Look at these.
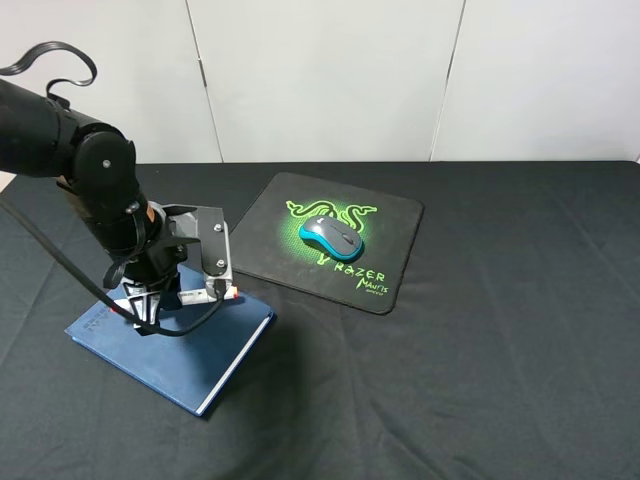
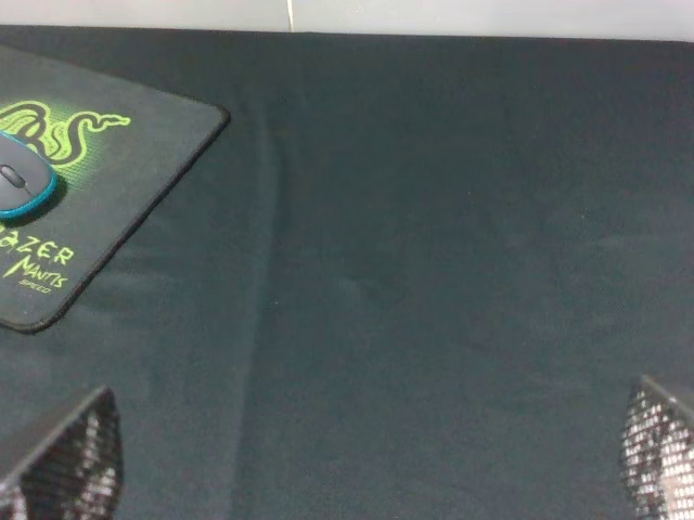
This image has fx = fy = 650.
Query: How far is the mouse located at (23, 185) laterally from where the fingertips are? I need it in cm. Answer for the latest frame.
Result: 23.4 cm to the left.
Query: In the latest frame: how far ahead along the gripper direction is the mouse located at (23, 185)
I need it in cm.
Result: Approximately 36.2 cm.
